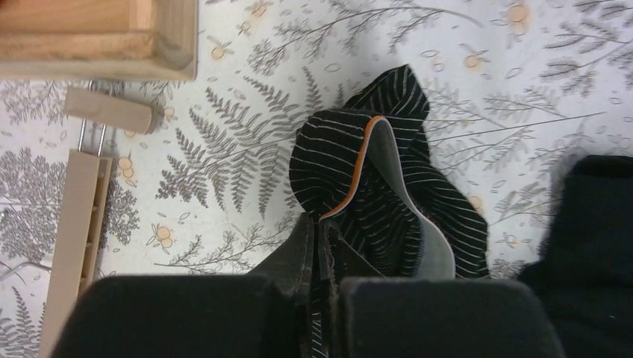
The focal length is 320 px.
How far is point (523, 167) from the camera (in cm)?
22.4
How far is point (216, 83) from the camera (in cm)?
23.5
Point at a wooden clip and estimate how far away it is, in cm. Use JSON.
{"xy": [106, 110], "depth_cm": 21.9}
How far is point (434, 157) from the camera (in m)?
0.228
